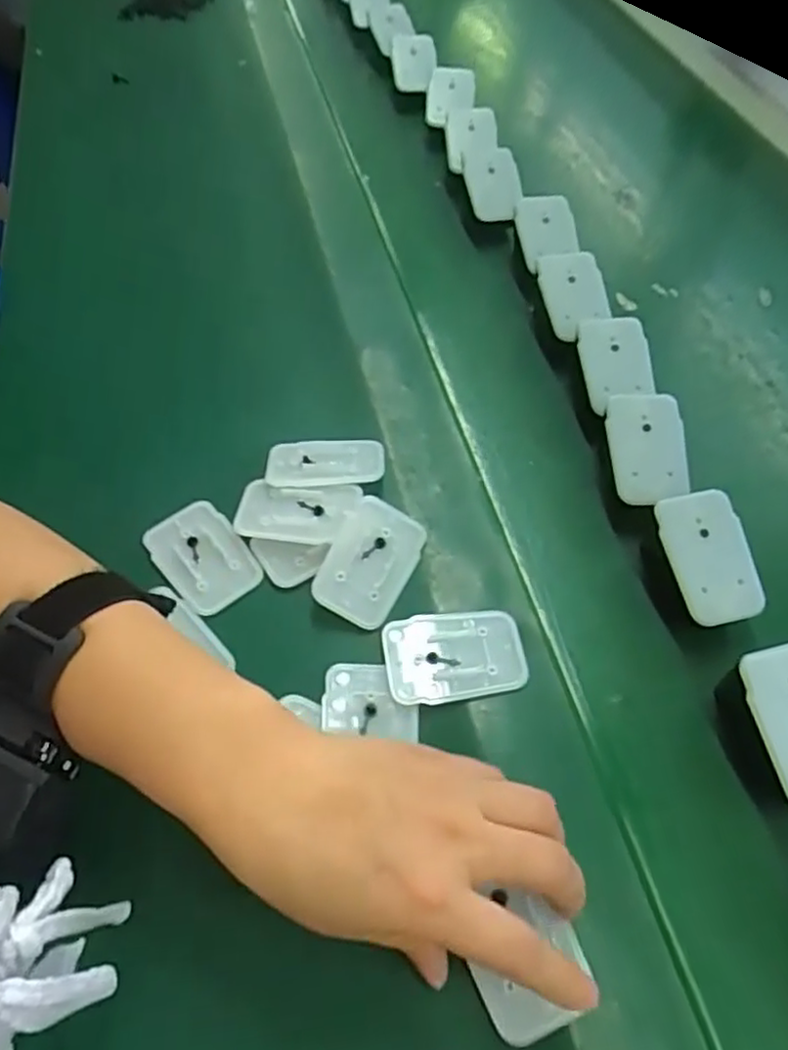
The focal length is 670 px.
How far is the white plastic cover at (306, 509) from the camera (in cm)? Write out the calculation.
Edges: (240, 501), (355, 508)
True span: about 6.6 cm
Apparent span = sqrt((355 - 240)^2 + (508 - 501)^2) = 115 px
Distance from the camera = focal length * true span / apparent span = 670 * 6.6 / 115 = 38.5 cm
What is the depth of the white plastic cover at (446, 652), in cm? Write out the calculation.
Edges: (385, 668), (522, 646)
True span: about 7.0 cm
Apparent span = sqrt((522 - 385)^2 + (668 - 646)^2) = 139 px
Distance from the camera = focal length * true span / apparent span = 670 * 7.0 / 139 = 33.7 cm
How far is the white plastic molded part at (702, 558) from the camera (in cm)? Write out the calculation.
Edges: (688, 494), (731, 623)
True span: about 7.0 cm
Apparent span = sqrt((731 - 688)^2 + (623 - 494)^2) = 136 px
Distance from the camera = focal length * true span / apparent span = 670 * 7.0 / 136 = 34.5 cm
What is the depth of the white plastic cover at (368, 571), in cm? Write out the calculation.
Edges: (398, 509), (337, 615)
True span: about 6.6 cm
Apparent span = sqrt((398 - 337)^2 + (615 - 509)^2) = 122 px
Distance from the camera = focal length * true span / apparent span = 670 * 6.6 / 122 = 36.2 cm
